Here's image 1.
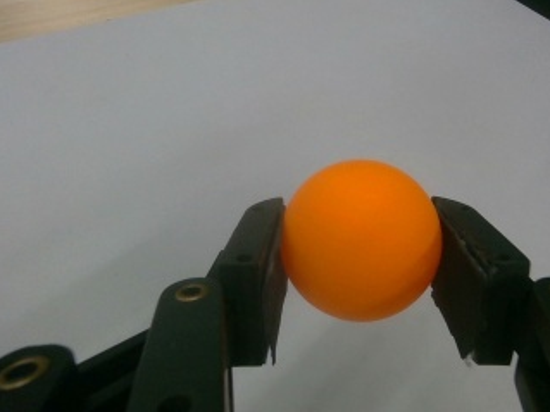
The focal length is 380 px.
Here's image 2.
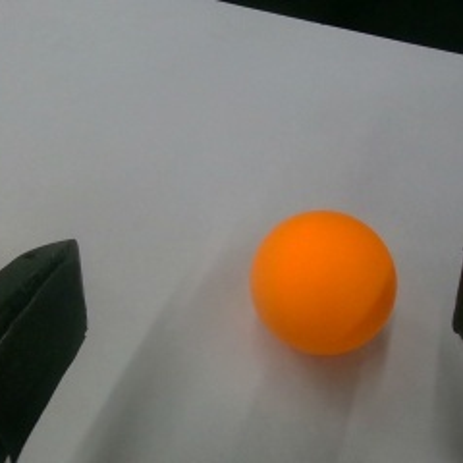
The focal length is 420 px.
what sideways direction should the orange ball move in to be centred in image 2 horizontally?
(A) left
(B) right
(A)
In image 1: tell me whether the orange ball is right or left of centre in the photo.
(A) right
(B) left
(A)
